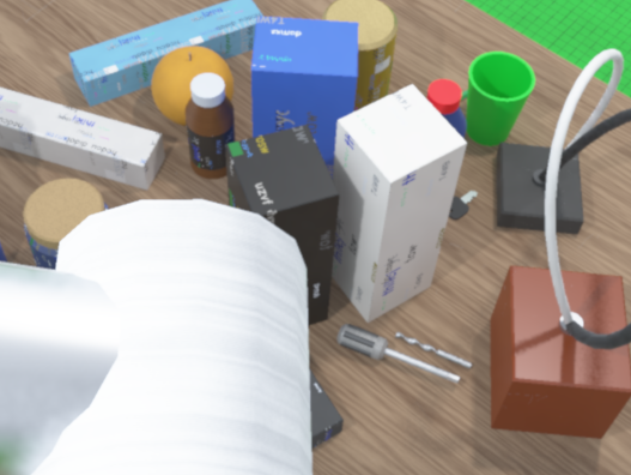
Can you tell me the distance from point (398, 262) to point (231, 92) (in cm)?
27.1

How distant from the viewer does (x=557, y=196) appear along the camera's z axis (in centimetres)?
95.0

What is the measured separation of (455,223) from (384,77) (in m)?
0.163

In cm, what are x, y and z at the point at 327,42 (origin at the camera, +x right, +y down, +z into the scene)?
(1.0, -16.7, 85.1)

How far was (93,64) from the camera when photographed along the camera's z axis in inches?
39.54

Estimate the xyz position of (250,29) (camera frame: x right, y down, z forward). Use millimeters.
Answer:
(-68, -220, 1049)

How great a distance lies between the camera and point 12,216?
94.5 cm

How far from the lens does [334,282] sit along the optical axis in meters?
0.918

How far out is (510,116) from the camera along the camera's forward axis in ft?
3.184

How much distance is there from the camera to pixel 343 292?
913 millimetres

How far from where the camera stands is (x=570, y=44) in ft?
7.144

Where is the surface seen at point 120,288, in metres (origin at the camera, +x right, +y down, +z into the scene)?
(-0.057, 0.015, 0.296)

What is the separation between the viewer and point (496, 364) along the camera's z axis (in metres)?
0.845

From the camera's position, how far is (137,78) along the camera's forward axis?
1.023 metres
